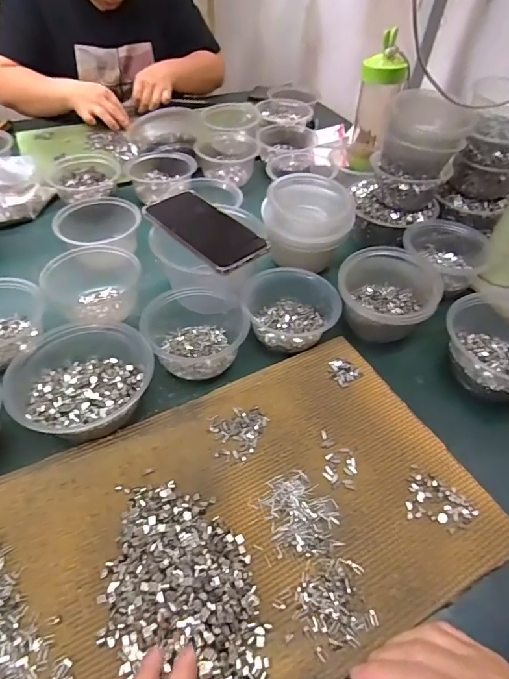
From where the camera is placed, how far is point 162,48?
96.9cm

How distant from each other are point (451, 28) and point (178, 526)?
91.8 cm

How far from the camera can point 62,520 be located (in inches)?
14.27

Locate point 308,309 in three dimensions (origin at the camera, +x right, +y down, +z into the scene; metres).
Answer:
(0.069, -0.038, 0.538)

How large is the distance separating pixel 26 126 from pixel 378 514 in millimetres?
1027

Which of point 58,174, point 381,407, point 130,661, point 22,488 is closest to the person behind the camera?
point 130,661

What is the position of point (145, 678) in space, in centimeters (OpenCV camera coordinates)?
(-6.9, 21.5, 26.9)

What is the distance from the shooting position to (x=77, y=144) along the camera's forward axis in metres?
0.831

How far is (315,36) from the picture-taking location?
109.9cm

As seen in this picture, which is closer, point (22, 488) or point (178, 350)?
point (22, 488)

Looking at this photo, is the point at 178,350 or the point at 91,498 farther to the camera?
the point at 178,350

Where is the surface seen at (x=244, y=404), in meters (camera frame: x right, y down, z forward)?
(-0.011, 0.068, 0.445)

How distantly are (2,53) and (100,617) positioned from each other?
106.2 cm

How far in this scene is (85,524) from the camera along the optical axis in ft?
1.183

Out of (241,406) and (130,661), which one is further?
(241,406)

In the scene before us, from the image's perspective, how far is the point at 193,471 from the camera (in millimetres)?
397

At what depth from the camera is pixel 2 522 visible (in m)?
0.359

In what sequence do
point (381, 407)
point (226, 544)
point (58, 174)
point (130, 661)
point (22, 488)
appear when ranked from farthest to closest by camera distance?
point (58, 174)
point (381, 407)
point (22, 488)
point (226, 544)
point (130, 661)

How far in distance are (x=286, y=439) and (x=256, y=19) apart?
4.746 feet

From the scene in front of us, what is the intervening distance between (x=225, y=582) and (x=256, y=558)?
0.107ft

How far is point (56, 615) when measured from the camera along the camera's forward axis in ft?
1.027

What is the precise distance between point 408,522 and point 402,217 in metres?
0.417

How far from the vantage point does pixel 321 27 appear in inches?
41.90
